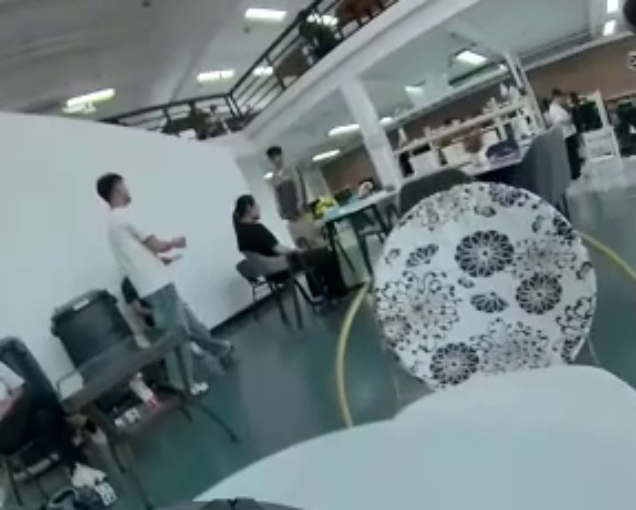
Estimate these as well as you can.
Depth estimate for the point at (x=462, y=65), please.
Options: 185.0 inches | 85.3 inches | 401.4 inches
185.0 inches
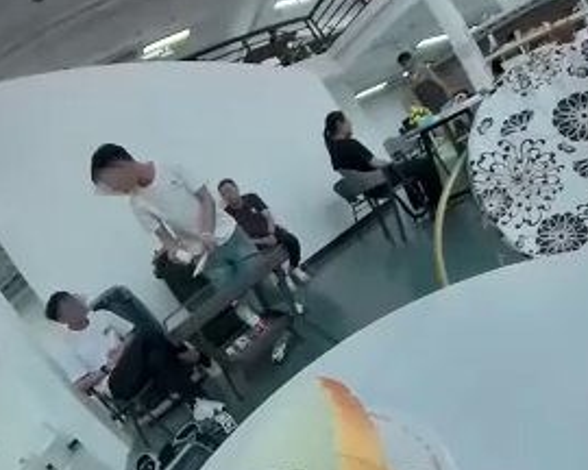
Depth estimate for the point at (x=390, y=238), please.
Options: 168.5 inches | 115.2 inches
115.2 inches
